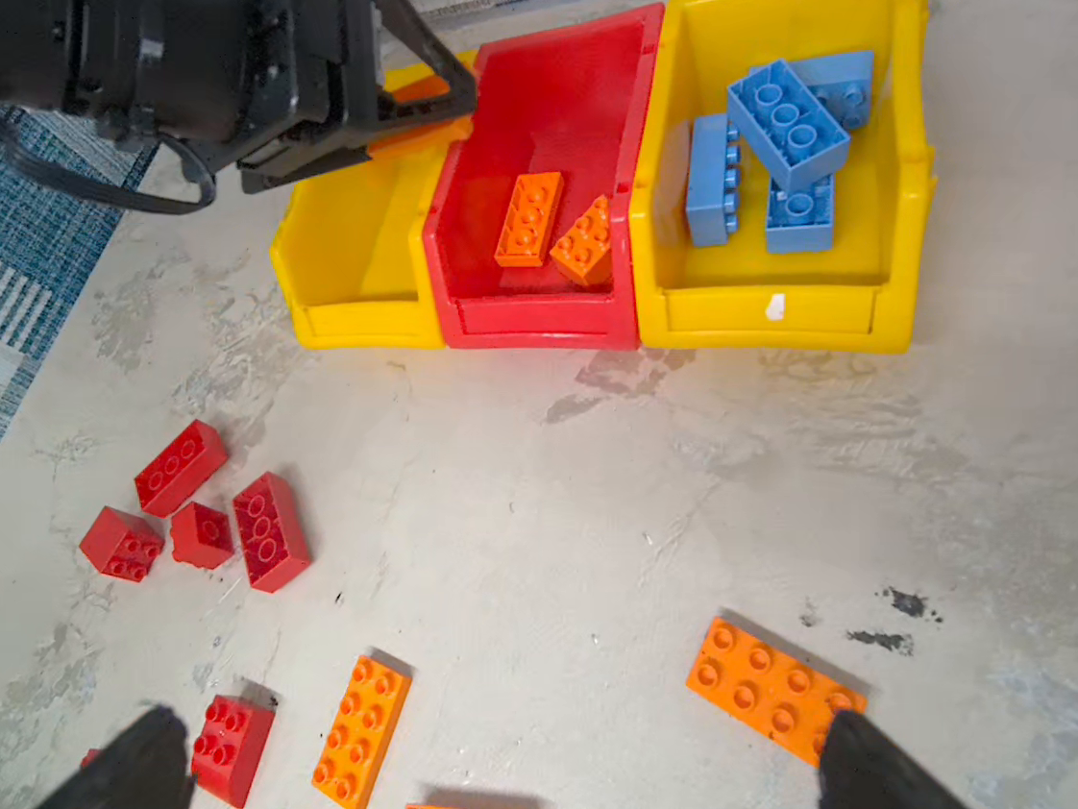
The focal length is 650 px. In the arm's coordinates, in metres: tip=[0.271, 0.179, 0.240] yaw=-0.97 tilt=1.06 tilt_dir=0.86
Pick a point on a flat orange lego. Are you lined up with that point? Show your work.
Flat orange lego: pixel (759, 681)
Spot straight below the gripper: (723, 787)
Error right in the image ≈ 0.023 m
Error up in the image ≈ 0.035 m
Image right, in the arm's axes = (cos(yaw), sin(yaw)) = (cos(-0.97), sin(-0.97)) = (0.565, -0.825)
Image up, in the arm's axes = (-sin(yaw), cos(yaw)) = (0.825, 0.565)
Move = error right × image right + error up × image up = 0.023 × (0.565, -0.825) + 0.035 × (0.825, 0.565) = (0.042, 0.001) m
New position = tip + move = (0.271, 0.179) + (0.042, 0.001) = (0.313, 0.180) m
Length of the move = √(0.042² + 0.001²) = 0.042 m
Lined up (within 0.02 m)? 0.042 ≥ 0.02, so no
